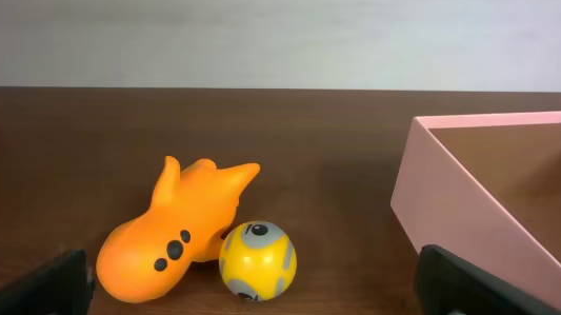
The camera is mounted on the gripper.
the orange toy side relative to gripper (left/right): left
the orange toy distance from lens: 9.8 inches
